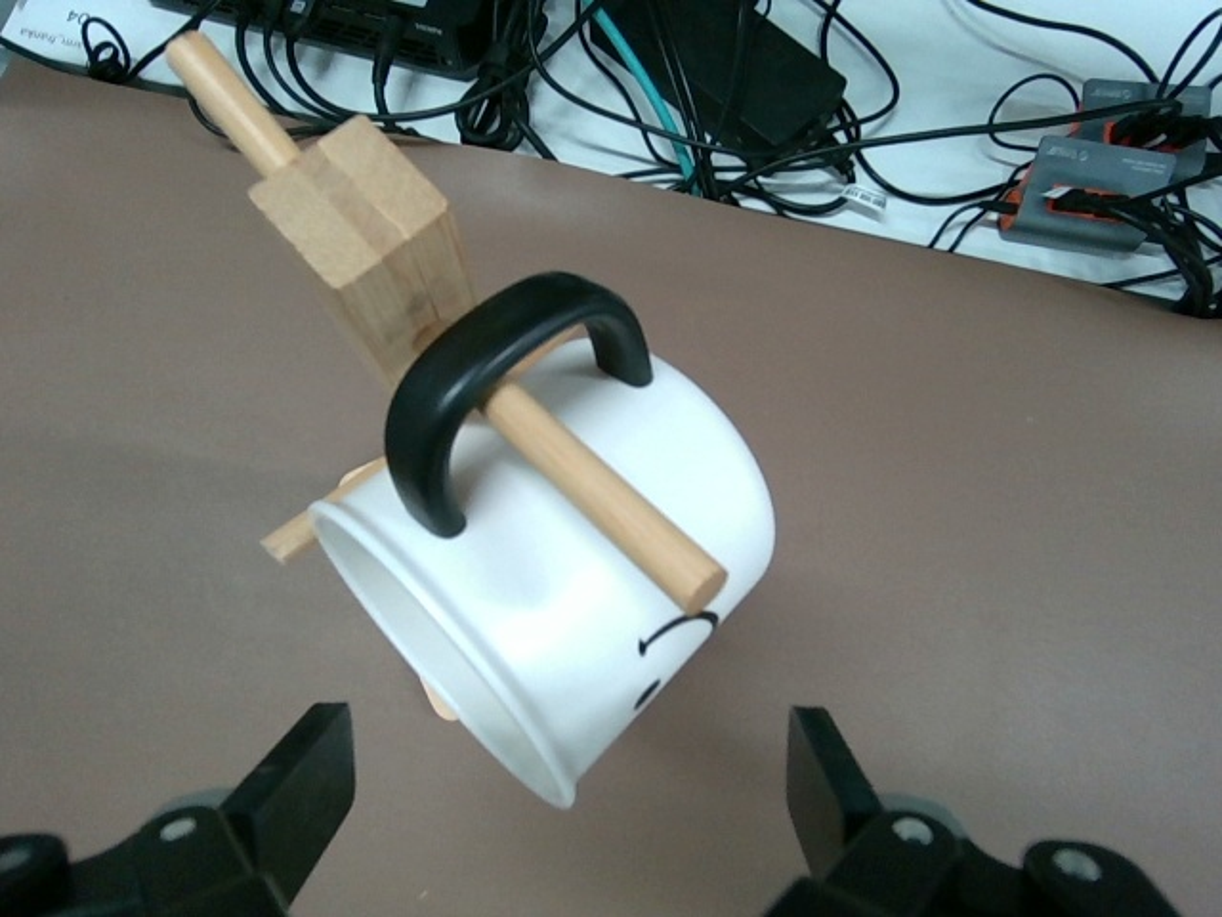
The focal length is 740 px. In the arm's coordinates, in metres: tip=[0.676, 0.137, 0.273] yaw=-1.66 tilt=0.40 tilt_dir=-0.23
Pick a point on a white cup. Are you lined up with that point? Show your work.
White cup: pixel (524, 616)
Spot straight below the gripper: (570, 746)
Offset right in the image ≈ -0.009 m
Offset up in the image ≈ 0.026 m
Image right, in the arm's axes = (cos(yaw), sin(yaw)) = (cos(-1.66), sin(-1.66)) = (-0.089, -0.996)
Image up, in the arm's axes = (-sin(yaw), cos(yaw)) = (0.996, -0.089)
Move = offset right · image right + offset up · image up = -0.009 · (-0.089, -0.996) + 0.026 · (0.996, -0.089) = (0.027, 0.007) m
Target = tip + move = (0.676, 0.137) + (0.027, 0.007) = (0.703, 0.144) m
Distance to move = √(0.027² + 0.007²) = 0.028 m
Lined up (within 0.02 m)? 0.028 ≥ 0.02, so no
